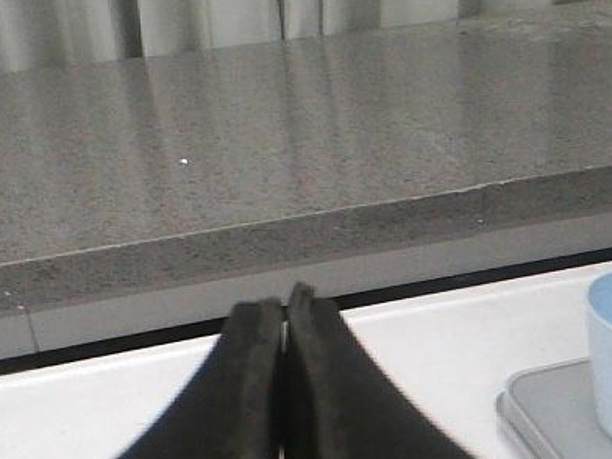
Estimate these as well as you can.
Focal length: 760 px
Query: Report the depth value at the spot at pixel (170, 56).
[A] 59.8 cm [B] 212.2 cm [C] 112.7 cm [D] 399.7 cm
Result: [C] 112.7 cm
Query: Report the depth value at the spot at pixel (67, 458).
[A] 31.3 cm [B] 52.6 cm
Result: [B] 52.6 cm
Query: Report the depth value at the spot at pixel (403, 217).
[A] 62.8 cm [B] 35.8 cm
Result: [A] 62.8 cm
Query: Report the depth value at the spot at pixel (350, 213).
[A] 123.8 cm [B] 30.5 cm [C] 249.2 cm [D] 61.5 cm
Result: [D] 61.5 cm
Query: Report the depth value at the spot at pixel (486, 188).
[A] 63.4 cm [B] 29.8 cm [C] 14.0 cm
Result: [A] 63.4 cm
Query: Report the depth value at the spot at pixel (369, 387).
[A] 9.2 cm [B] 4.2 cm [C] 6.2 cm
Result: [A] 9.2 cm
